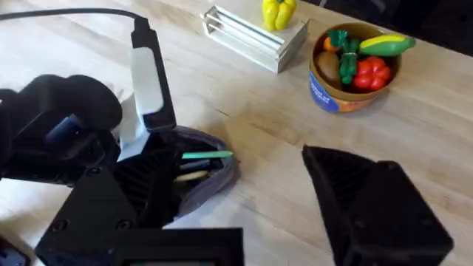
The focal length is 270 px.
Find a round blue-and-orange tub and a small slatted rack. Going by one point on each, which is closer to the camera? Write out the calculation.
Round blue-and-orange tub: pixel (324, 96), depth ~ 45.0 cm
Small slatted rack: pixel (251, 37), depth ~ 54.0 cm
Comparison: 45.0 < 54.0
Answer: round blue-and-orange tub
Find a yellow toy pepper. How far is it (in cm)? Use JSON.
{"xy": [278, 12], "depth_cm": 46.6}
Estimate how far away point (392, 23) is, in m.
1.46
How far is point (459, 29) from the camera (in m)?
1.45
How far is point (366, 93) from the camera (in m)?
0.40
